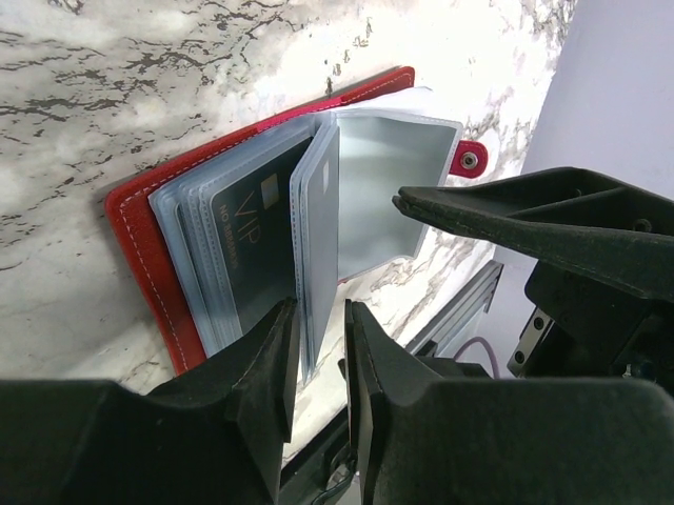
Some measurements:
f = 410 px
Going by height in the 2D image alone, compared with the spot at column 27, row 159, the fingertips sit lower.
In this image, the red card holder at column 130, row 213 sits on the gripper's left.
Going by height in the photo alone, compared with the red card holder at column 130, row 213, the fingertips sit lower.
